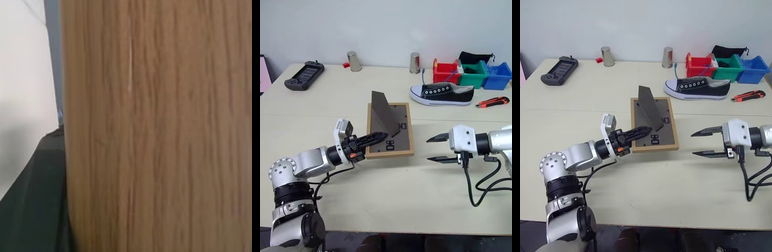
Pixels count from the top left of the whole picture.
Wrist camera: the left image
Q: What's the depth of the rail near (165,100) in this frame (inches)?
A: approx. 2.2 inches
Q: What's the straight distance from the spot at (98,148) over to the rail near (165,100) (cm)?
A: approx. 1.2 centimeters
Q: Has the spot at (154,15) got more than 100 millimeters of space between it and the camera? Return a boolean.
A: false
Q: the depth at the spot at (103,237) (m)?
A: approx. 0.059 meters
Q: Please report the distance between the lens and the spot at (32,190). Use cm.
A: approx. 6.8 centimeters
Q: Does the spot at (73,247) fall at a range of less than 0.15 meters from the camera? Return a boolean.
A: true
